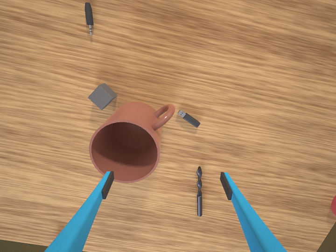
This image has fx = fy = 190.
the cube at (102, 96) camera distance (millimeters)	290
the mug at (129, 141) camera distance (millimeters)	341
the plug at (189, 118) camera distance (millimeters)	320
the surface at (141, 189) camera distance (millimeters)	380
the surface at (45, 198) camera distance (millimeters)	386
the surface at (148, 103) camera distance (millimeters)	322
